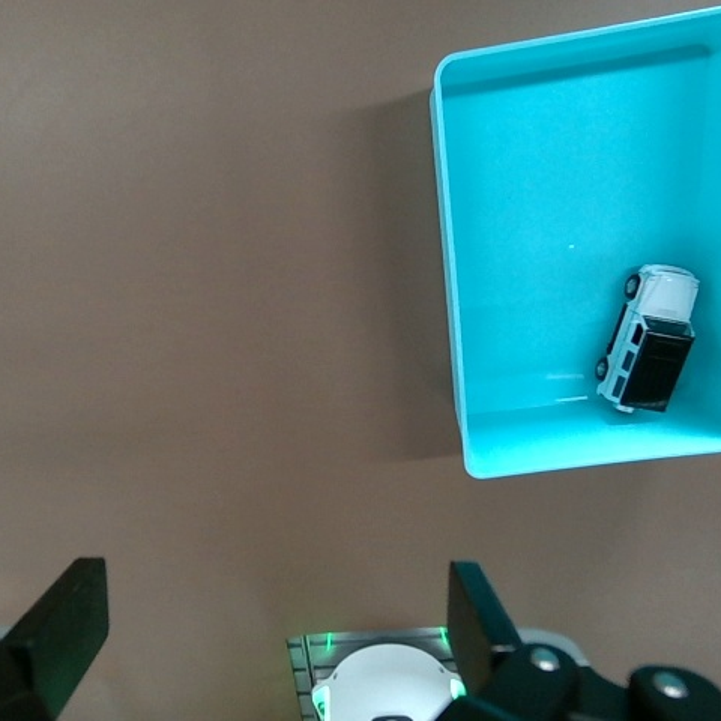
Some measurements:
Actual length of the toy car at (640, 367), please.
Options: 12.9 cm | 8.2 cm
=> 12.9 cm
How far does the toy car at (640, 367) lie from the point of view of this shot?
Options: 49.3 cm | 82.2 cm | 228.5 cm | 137.1 cm
=> 49.3 cm
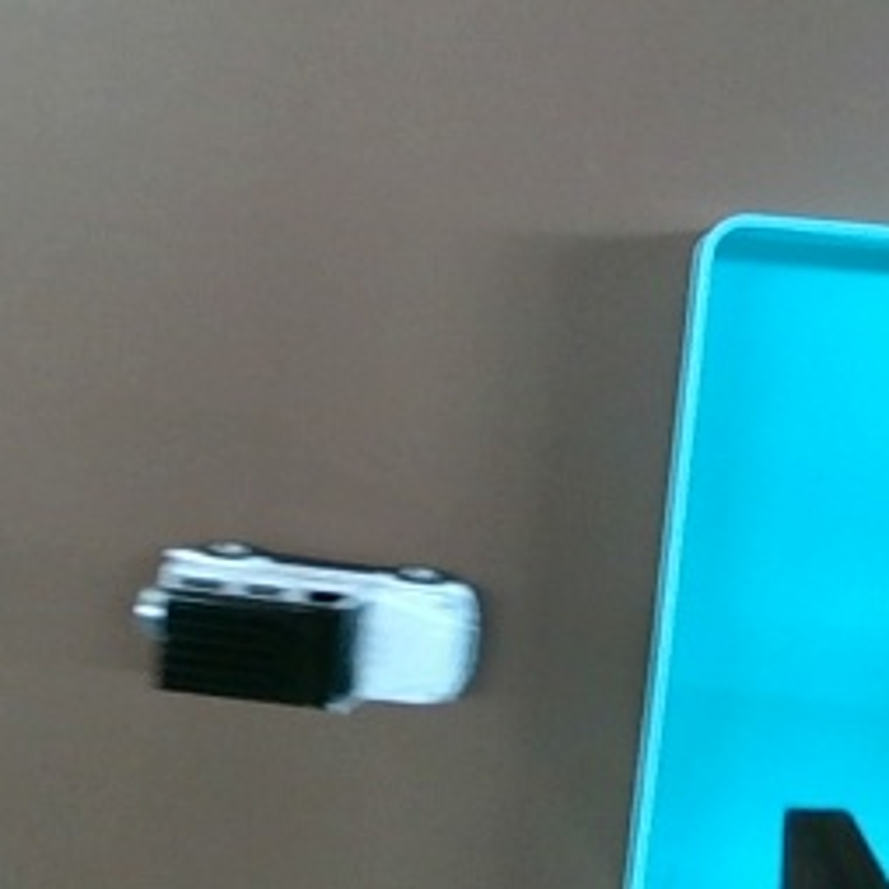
How far does the toy car at (246, 621) lie from the point of view of this shot?
Options: 107.4 cm | 54.7 cm
=> 54.7 cm
